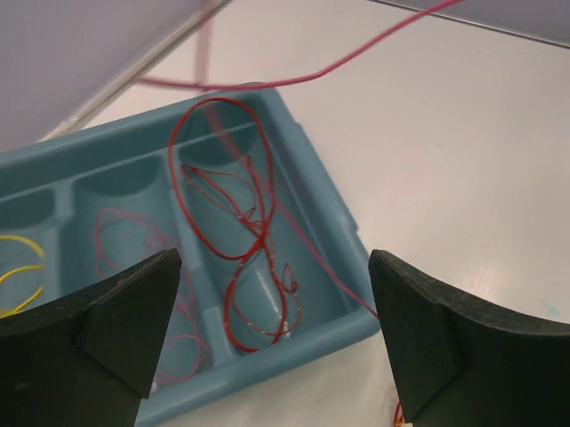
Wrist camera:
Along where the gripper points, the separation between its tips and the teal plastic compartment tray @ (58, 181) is 19.2 cm.
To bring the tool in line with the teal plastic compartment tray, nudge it left.
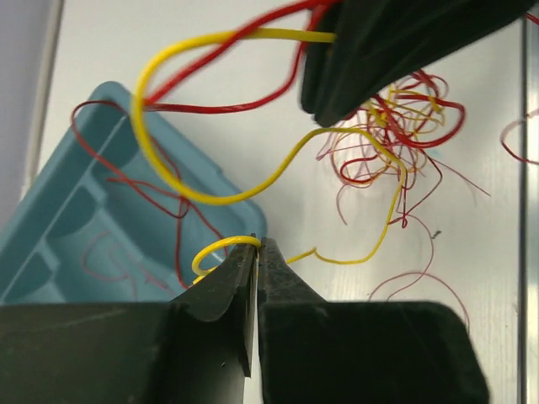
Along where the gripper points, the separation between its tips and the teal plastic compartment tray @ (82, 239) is 18.8 cm.
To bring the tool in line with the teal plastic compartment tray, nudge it left.
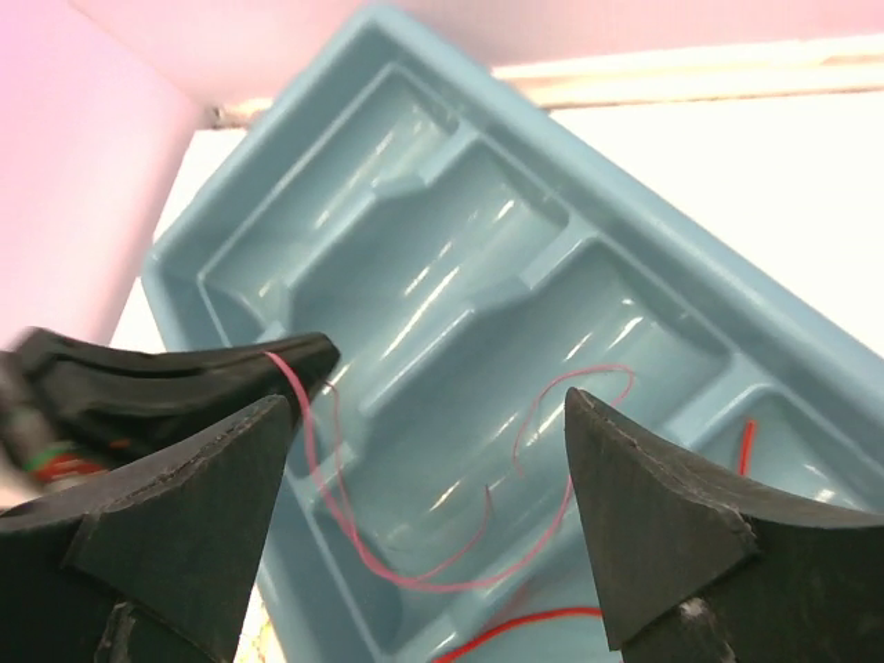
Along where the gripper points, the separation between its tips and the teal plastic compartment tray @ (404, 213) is 23.3 cm.
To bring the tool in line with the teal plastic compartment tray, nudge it left.
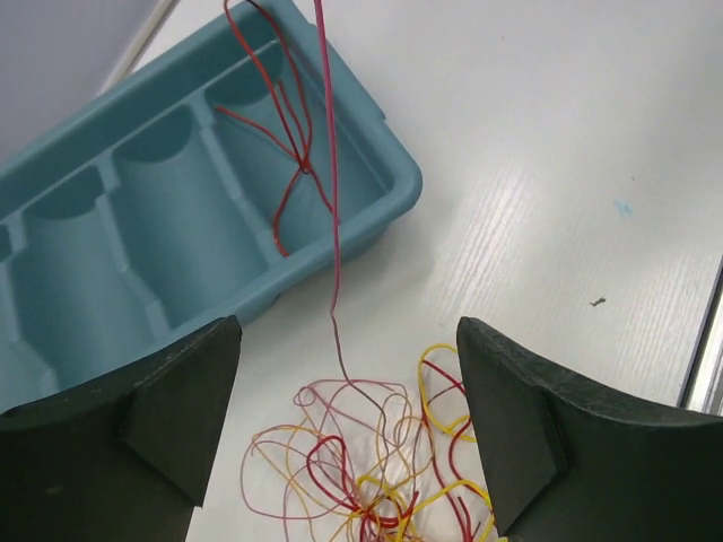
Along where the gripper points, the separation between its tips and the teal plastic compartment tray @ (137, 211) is 25.2 cm.
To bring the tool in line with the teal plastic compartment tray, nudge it left.
